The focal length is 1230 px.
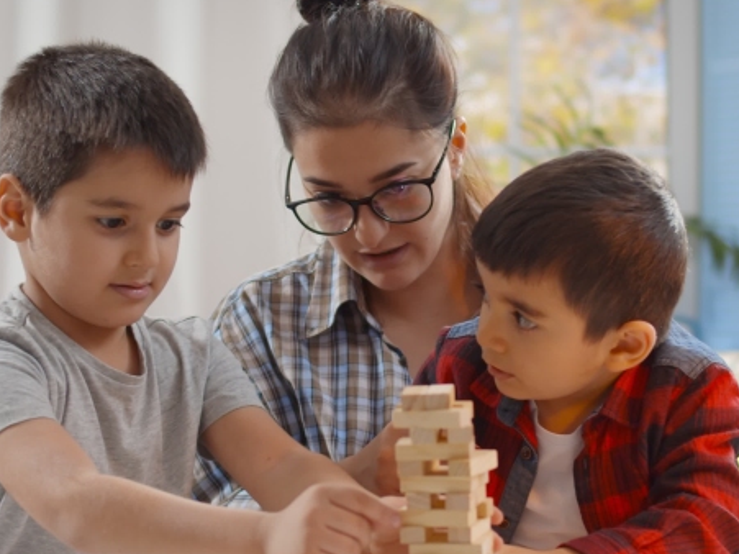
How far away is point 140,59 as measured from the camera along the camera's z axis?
156 centimetres

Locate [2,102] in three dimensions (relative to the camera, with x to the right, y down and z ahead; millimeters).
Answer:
(-466, -222, 1579)

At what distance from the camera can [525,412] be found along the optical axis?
1.37m

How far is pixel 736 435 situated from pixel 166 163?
2.29 feet

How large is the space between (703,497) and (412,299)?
2.60 feet

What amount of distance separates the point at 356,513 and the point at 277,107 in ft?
2.94

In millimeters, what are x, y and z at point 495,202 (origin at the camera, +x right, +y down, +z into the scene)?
(135, -80, 1320)

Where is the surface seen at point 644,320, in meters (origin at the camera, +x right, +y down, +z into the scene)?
(0.30, 0.05, 1.33)

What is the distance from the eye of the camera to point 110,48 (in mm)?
1617

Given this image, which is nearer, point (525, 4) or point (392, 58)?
point (392, 58)

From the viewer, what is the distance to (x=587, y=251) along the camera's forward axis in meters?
1.27

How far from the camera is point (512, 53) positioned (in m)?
3.99

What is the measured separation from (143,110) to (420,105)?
1.37ft

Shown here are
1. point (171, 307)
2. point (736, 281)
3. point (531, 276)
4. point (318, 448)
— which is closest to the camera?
point (531, 276)

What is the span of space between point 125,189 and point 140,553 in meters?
0.45

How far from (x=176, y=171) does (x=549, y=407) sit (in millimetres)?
509

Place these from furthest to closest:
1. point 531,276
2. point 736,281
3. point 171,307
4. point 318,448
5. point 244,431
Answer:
point 736,281 → point 171,307 → point 318,448 → point 244,431 → point 531,276

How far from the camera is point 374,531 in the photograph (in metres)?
1.07

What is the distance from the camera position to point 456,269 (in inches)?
76.9

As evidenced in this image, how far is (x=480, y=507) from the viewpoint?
1058mm

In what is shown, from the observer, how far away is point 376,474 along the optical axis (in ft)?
4.59

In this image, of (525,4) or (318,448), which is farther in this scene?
(525,4)
